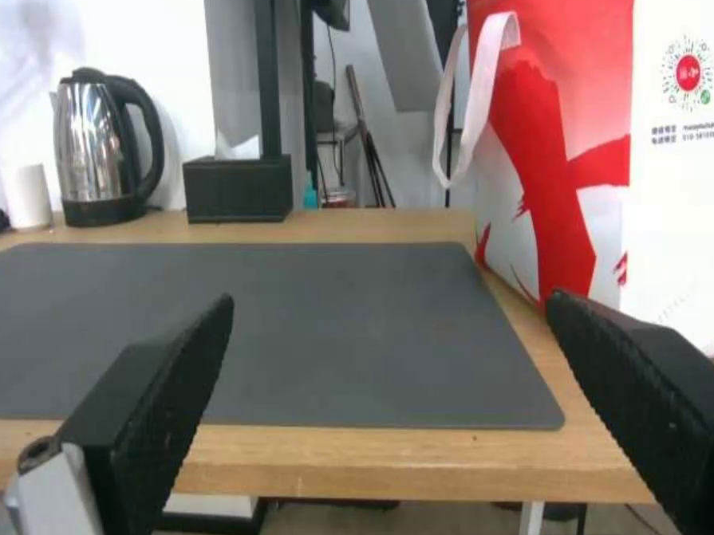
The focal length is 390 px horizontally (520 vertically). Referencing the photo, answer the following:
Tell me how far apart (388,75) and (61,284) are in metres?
1.78

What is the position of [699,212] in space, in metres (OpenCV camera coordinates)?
(0.278, -0.034, 0.314)

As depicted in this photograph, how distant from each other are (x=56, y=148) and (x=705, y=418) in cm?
98.8

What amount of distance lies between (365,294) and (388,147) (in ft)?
10.10

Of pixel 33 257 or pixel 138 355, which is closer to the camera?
pixel 138 355

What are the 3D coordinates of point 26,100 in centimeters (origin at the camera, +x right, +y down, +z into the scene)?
(-75.6, -28.8, 88.5)

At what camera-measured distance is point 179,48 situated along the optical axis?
837 millimetres

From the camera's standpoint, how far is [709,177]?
0.31 meters

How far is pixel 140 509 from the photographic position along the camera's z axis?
0.244 ft

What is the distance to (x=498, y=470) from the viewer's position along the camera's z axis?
25.8cm

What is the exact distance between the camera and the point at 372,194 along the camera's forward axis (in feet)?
11.70

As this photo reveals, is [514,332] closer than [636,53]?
No

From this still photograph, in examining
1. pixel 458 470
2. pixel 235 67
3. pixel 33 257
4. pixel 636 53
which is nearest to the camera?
pixel 458 470

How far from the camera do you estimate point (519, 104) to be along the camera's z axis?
1.167 ft

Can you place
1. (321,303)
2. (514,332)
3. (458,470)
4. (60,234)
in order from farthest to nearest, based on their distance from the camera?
(60,234) → (321,303) → (514,332) → (458,470)

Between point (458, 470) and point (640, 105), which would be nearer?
point (458, 470)

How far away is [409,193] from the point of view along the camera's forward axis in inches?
138.59

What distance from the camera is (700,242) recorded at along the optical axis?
318 mm

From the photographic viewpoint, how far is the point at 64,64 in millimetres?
860

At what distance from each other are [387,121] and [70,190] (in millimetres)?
2858

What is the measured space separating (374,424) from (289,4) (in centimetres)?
122.5

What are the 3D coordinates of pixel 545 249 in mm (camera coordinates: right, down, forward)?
(180, -12, 372)

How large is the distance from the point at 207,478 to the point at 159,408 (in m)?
0.22
